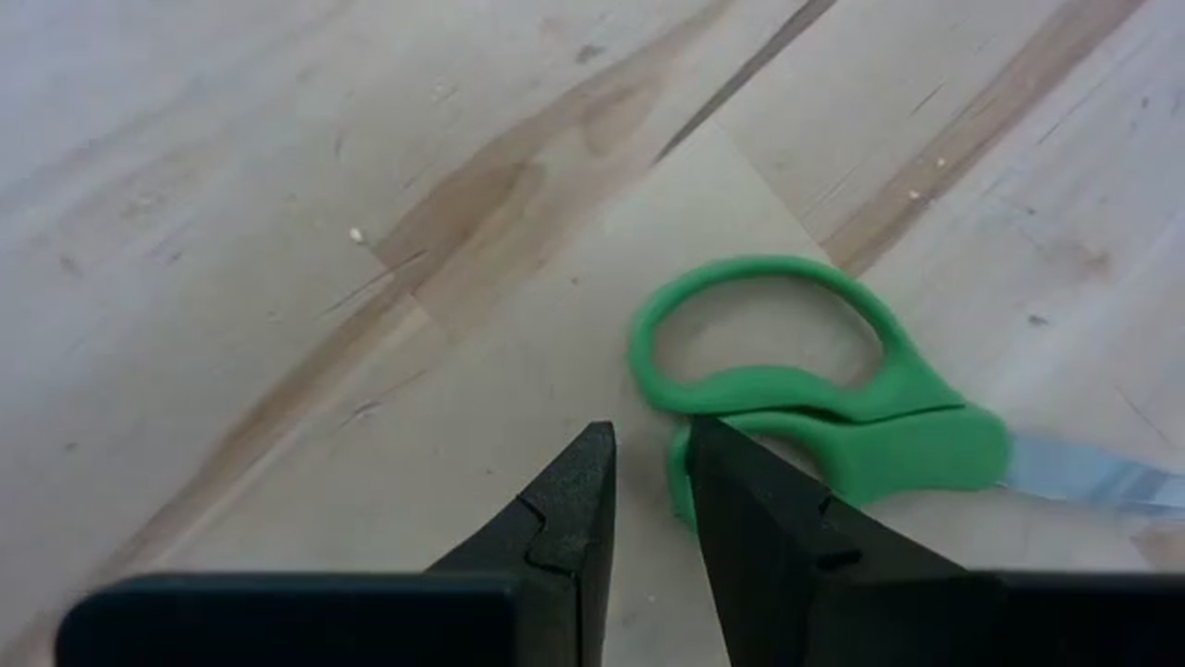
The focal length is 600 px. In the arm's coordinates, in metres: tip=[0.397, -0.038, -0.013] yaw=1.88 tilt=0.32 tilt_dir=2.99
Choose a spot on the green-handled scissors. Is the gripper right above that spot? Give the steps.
Green-handled scissors: at (815, 397)
Going straight down, the gripper lands at: (649, 440)
Gap right in the picture ~ 0.031 m
Gap up in the picture ~ 0.008 m
Picture right, in the arm's axes = (cos(yaw), sin(yaw)) = (cos(1.88), sin(1.88)) = (-0.304, 0.953)
Picture up, in the arm's axes = (-sin(yaw), cos(yaw)) = (-0.953, -0.304)
Move = gap right * picture right + gap up * picture up = 0.031 * (-0.304, 0.953) + 0.008 * (-0.953, -0.304) = (-0.017, 0.027) m
New position = tip + move = (0.397, -0.038) + (-0.017, 0.027) = (0.380, -0.011) m
Length of the move = sqrt((-0.017)**2 + 0.027**2) = 0.032 m
Lined up (within 0.02 m)? 0.032 >= 0.02, so no
